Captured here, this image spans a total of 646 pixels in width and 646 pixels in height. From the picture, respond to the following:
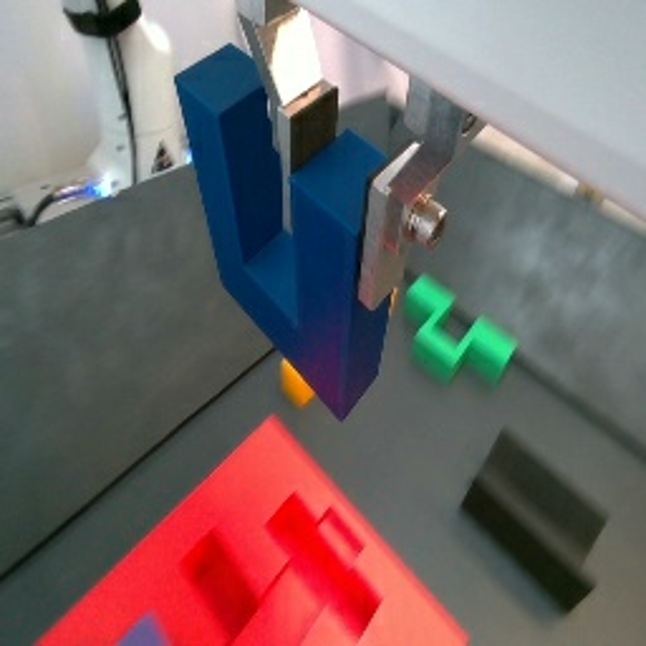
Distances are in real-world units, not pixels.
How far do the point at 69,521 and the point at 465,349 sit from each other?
1.616 feet

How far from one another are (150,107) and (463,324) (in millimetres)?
519

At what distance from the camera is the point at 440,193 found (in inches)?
26.37

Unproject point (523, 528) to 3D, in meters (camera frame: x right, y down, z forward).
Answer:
(0.205, 0.150, 0.385)

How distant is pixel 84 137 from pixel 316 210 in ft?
2.57

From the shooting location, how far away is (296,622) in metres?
0.32

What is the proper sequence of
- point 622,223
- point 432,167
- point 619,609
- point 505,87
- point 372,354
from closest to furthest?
point 505,87 < point 432,167 < point 372,354 < point 619,609 < point 622,223

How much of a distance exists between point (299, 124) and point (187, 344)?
0.37 meters

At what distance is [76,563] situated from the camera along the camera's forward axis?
362 mm

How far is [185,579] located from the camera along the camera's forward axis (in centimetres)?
31.4

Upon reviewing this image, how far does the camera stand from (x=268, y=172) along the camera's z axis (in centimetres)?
18.8

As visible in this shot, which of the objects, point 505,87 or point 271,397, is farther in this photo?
point 271,397

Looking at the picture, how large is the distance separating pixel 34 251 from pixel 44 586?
9.07 inches

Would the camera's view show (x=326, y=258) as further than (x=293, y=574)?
No

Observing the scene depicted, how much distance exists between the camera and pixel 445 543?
0.41 metres

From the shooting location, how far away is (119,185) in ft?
1.92

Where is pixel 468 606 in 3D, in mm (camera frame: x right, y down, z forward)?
(147, 204, 378)

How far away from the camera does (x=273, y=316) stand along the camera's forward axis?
0.669 ft

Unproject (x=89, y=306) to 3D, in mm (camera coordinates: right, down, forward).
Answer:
(-230, -15, 401)

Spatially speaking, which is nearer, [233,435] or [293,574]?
[293,574]

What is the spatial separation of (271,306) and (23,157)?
71.4 centimetres

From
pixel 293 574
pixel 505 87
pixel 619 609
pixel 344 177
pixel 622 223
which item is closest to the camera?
pixel 505 87

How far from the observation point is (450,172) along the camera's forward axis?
66.7cm
